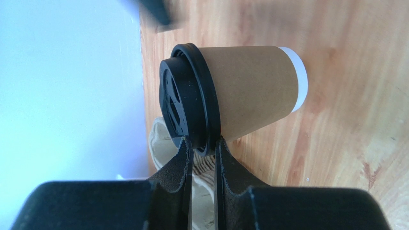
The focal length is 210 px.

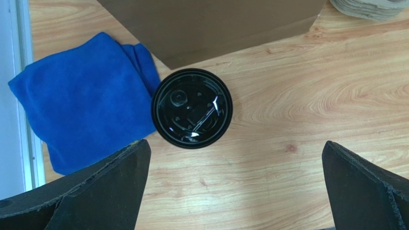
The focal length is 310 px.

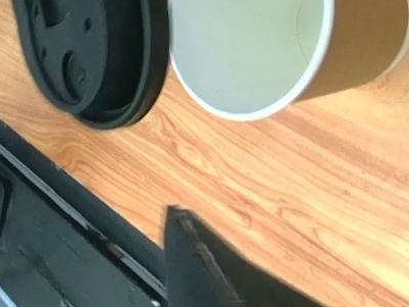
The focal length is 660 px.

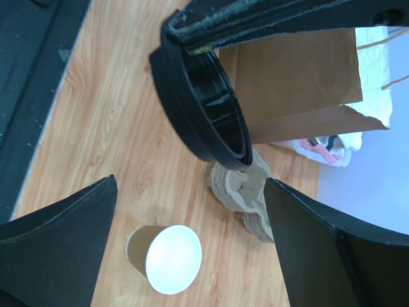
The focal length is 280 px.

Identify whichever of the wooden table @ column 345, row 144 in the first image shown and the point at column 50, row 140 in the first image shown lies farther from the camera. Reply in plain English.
In terms of distance to the camera, between the wooden table @ column 345, row 144 in the first image shown and the point at column 50, row 140 in the first image shown the larger belongs to the point at column 50, row 140 in the first image shown.
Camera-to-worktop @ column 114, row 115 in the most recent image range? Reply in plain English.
The depth at the worktop @ column 114, row 115 in the most recent image is 419 millimeters.
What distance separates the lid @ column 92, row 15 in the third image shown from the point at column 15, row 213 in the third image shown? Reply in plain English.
The Euclidean distance from the lid @ column 92, row 15 in the third image shown to the point at column 15, row 213 in the third image shown measures 416 millimeters.
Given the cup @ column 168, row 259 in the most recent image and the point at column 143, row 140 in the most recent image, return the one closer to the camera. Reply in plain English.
Out of the cup @ column 168, row 259 in the most recent image and the point at column 143, row 140 in the most recent image, closest to the camera is the cup @ column 168, row 259 in the most recent image.
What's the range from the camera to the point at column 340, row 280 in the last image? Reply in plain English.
From where the picture was taken, the point at column 340, row 280 in the last image is about 77 millimeters away.
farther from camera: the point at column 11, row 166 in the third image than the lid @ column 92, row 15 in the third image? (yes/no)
Yes
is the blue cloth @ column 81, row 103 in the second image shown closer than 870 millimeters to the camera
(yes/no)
Yes
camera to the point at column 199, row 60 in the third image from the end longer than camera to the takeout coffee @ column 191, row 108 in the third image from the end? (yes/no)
Yes
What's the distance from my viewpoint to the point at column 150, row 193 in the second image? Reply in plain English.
In camera coordinates, the point at column 150, row 193 in the second image has a depth of 440 millimeters.
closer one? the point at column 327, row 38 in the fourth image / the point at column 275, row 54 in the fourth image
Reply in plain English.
Of the point at column 327, row 38 in the fourth image and the point at column 275, row 54 in the fourth image, the camera is closer to the point at column 327, row 38 in the fourth image.
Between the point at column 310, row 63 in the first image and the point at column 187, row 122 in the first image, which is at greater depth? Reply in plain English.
Comparing the point at column 310, row 63 in the first image with the point at column 187, row 122 in the first image, the object at greater depth is the point at column 310, row 63 in the first image.
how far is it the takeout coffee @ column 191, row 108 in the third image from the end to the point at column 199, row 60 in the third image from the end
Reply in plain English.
The Euclidean distance from the takeout coffee @ column 191, row 108 in the third image from the end to the point at column 199, row 60 in the third image from the end measures 102 millimeters.
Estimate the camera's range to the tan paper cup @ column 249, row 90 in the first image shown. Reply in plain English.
The tan paper cup @ column 249, row 90 in the first image shown sits 138 millimeters from the camera.
